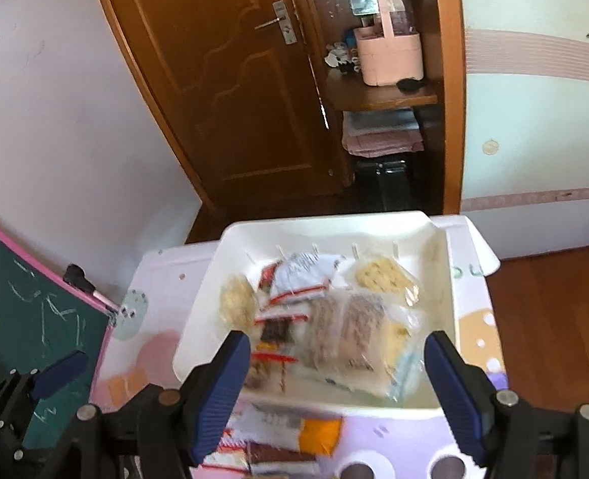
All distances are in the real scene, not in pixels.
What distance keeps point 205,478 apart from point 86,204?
110.6cm

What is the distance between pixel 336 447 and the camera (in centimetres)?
29.3

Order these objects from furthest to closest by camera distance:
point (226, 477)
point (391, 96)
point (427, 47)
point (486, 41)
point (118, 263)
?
point (118, 263), point (391, 96), point (427, 47), point (486, 41), point (226, 477)

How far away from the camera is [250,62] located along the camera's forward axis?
1.167 m

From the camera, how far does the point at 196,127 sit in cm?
147.2

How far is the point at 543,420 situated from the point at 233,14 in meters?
1.398

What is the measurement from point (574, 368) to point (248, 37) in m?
1.796

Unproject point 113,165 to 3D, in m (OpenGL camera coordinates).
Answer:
(-0.811, 0.330, -1.173)

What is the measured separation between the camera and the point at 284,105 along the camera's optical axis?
130.9 centimetres

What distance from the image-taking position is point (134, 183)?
4.272 ft

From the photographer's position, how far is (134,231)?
1.288 metres

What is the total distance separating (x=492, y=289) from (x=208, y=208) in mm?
1603

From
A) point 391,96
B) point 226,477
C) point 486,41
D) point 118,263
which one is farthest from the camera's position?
point 118,263

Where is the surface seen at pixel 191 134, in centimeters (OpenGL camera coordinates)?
(-55.6, 55.4, -150.4)

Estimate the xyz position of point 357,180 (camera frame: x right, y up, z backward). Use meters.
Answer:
(0.243, 0.232, -1.170)

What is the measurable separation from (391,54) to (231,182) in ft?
3.873

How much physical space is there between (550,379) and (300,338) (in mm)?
981

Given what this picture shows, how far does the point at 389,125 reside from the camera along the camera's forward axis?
3.425ft

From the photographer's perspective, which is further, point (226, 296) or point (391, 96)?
point (391, 96)

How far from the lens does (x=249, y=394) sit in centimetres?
28.6

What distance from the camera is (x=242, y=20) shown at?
102.0cm

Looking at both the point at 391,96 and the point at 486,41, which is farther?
the point at 391,96

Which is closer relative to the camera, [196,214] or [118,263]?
[118,263]
